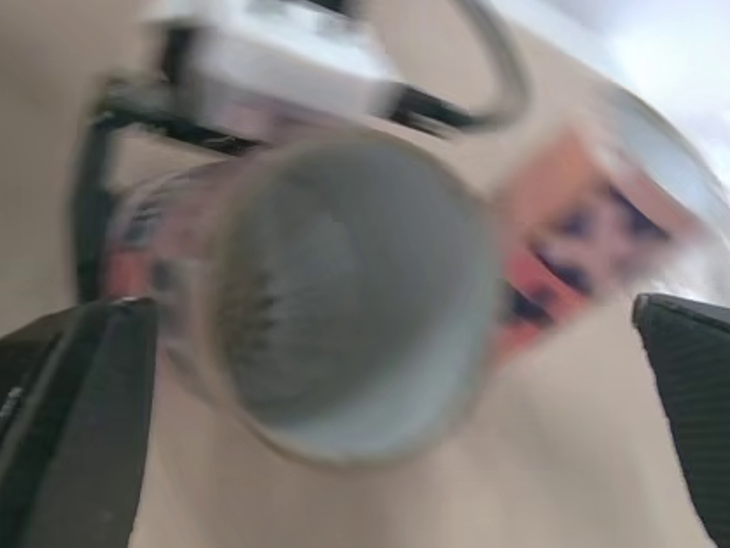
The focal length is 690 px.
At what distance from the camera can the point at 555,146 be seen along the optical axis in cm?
26.3

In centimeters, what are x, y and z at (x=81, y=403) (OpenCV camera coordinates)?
(-2.8, 1.3, 6.7)

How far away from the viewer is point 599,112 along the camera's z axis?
0.272 metres

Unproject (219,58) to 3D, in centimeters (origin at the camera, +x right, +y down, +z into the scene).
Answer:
(-3.4, -5.0, 15.8)

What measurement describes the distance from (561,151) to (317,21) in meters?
0.117

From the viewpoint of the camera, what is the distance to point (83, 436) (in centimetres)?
6.7

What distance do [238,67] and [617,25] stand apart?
801mm

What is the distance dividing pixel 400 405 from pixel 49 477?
0.351ft

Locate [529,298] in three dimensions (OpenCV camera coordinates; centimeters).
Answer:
(6.7, 1.0, 28.4)

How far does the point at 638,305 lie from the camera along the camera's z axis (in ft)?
0.337

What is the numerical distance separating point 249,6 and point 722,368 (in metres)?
0.139

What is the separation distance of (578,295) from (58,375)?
9.63 inches

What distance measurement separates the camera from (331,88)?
16.9 centimetres

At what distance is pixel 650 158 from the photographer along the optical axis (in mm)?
274

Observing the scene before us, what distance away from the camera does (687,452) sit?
92 mm

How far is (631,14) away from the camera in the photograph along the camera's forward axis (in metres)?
0.826

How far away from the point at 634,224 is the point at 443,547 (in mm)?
147

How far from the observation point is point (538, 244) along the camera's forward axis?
269mm
